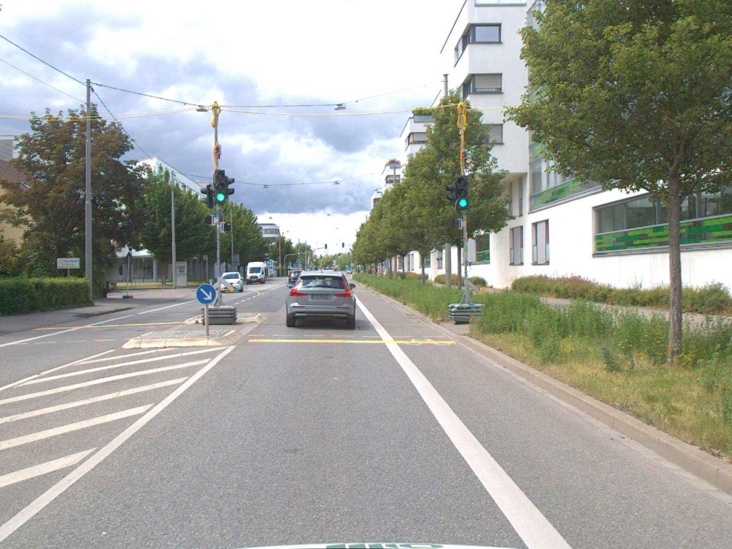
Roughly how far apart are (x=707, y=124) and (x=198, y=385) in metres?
7.71

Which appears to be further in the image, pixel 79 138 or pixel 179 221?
pixel 179 221

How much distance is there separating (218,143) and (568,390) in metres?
14.4

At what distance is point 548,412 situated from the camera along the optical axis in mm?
8242

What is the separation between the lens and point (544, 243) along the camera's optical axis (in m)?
41.4

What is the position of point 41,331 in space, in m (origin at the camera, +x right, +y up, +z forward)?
(-9.58, -1.59, 21.55)

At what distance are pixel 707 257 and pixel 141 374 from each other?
18.8 m

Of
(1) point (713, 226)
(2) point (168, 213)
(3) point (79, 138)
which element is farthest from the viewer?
(2) point (168, 213)

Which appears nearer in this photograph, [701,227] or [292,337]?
[292,337]

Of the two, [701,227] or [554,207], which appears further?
[554,207]

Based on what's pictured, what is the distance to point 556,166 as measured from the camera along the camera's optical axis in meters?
11.8

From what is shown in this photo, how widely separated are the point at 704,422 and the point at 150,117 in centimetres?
1761

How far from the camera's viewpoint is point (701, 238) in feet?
78.8

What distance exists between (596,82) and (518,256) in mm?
37919

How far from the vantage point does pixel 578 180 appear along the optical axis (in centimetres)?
1083

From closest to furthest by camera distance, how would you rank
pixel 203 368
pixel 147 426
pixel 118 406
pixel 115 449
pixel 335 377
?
pixel 115 449 < pixel 147 426 < pixel 118 406 < pixel 335 377 < pixel 203 368

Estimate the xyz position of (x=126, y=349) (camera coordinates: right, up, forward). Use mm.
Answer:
(-4825, -1445, 14749)

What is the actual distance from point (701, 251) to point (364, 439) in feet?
65.7

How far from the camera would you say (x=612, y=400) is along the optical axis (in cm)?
810

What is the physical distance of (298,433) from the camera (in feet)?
23.2

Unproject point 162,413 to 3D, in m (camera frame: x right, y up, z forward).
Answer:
(-2.20, -1.44, 7.94)

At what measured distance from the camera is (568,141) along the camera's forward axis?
1151 centimetres

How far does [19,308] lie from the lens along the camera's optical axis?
27065mm
